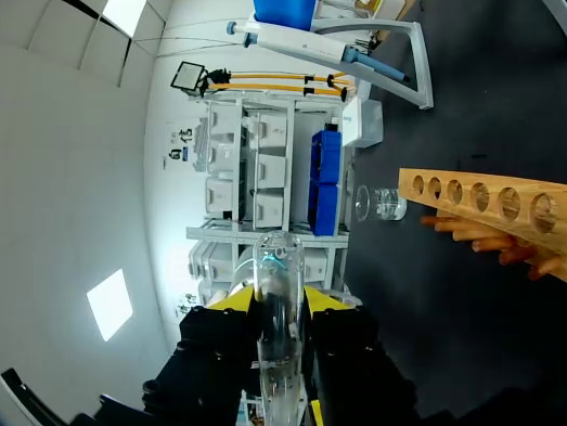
For this image, determine the depth of point (117, 121). I need it in metres.
=> Its depth is about 1.72 m.
distance camera point (157, 210)
I need it in metres.
=> Depth: 2.44 m.
Point (123, 305) further away than point (175, 254)?
=> No
Tell me how far into the scene point (133, 74) sits, measured from the camera. I need it in metres.
=> Close to 1.75 m.
Out of point (332, 146) and point (217, 276), which one is the farther away?
=> Point (217, 276) is the farther one.
Measure point (157, 210) to point (175, 254), straight line. I need it in metres.
=> I get 0.57 m.
